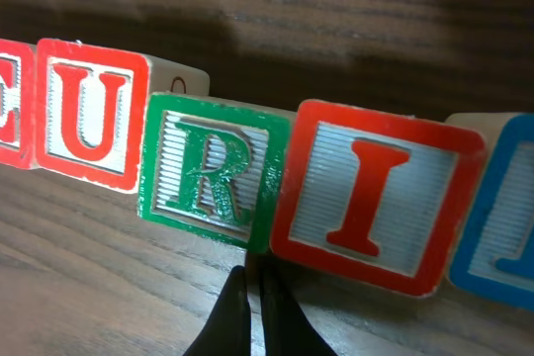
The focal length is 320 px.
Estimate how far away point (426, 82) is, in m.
0.076
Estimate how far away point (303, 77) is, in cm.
8.5
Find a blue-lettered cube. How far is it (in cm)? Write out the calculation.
Location: (527, 237)
Endpoints: (507, 119), (507, 303)
Apparent size = 303 − 119 = 184 px
Real size ≈ 3.0 cm
Distance = focal length × real size ÷ apparent size = 320 × 3.0 ÷ 184 = 5.2 cm
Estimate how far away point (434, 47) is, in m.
0.075
